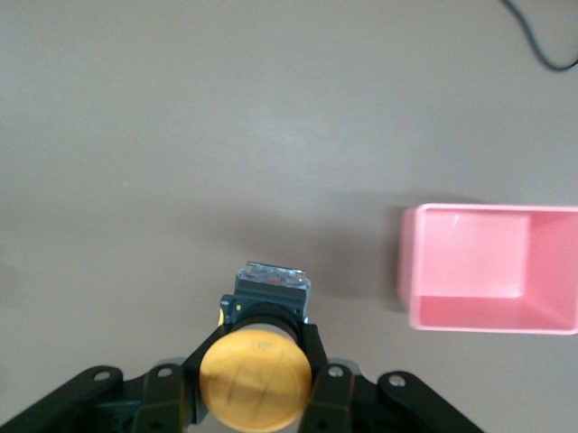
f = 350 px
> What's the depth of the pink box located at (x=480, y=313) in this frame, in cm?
32.9 cm.
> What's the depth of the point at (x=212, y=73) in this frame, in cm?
35.3 cm.
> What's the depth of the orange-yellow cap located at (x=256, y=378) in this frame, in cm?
11.5 cm.
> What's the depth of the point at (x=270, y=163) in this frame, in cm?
36.0 cm.
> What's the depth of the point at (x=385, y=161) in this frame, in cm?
35.6 cm.
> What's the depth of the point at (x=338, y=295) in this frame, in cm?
37.0 cm.
